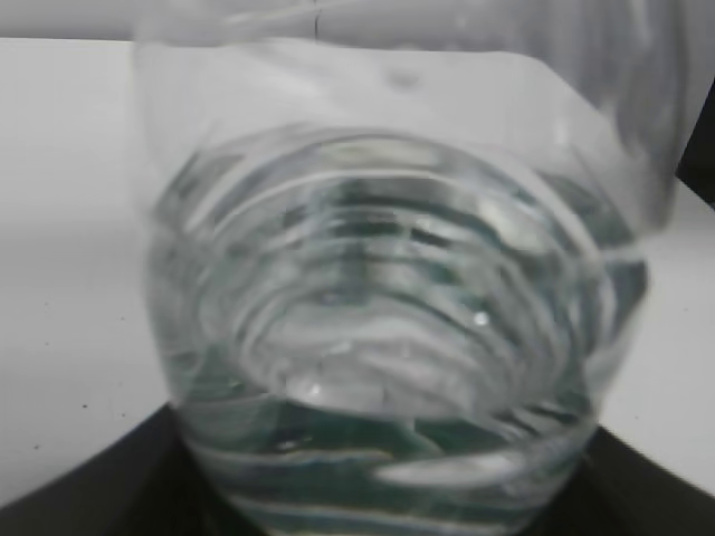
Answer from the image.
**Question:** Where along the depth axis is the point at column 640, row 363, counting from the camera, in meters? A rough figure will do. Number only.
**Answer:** 0.20

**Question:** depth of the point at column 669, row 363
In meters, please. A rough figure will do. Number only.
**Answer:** 0.20

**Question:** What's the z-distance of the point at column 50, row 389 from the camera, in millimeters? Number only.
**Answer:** 168

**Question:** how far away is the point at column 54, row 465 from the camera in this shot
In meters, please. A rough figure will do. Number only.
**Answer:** 0.15

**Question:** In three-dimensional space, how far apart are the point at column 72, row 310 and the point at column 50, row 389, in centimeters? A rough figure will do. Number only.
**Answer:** 4

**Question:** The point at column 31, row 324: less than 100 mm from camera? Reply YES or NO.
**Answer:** NO

